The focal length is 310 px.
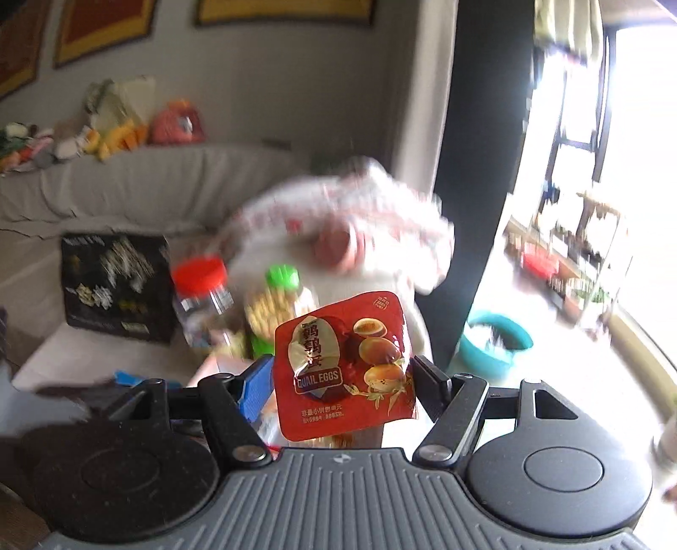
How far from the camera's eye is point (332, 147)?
1.034m

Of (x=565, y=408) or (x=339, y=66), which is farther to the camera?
(x=339, y=66)

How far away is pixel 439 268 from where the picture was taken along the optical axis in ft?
1.668

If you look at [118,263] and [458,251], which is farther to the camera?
[458,251]

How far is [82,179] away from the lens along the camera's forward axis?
2.885 ft

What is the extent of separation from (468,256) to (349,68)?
0.767 m

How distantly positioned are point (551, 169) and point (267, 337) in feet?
9.980

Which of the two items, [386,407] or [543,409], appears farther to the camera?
[386,407]

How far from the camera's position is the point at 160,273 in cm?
38.6

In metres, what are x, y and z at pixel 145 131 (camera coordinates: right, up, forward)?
(-0.758, 0.586, 0.934)

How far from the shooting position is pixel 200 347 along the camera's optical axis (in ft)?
1.133

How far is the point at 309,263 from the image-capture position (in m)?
0.412

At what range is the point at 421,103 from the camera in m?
0.603

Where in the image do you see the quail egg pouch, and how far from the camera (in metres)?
(345, 364), 0.126 metres

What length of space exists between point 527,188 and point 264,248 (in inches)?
124.95

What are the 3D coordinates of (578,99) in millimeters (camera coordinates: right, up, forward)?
(1975, 1543, 1725)

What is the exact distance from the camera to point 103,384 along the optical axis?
0.985 ft

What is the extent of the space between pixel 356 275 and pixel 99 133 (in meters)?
1.247
